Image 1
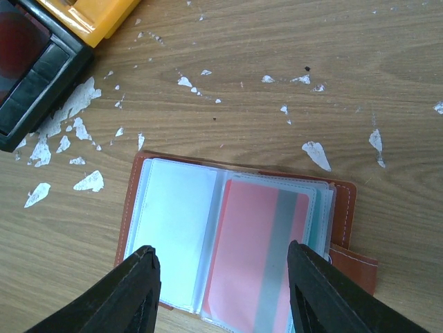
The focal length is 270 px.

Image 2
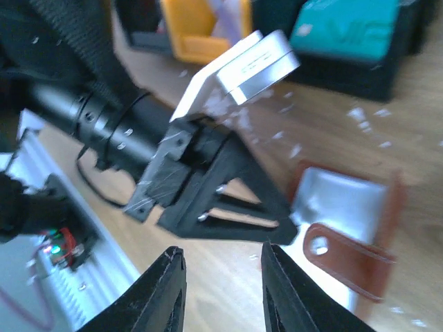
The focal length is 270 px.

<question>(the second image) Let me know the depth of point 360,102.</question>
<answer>Estimated at 22.7 cm.</answer>
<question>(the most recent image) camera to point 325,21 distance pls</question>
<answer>Maybe 24.0 cm.</answer>
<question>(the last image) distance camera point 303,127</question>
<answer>Depth: 25.0 cm.</answer>
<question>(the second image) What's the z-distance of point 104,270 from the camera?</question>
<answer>It's roughly 35.9 cm from the lens.</answer>
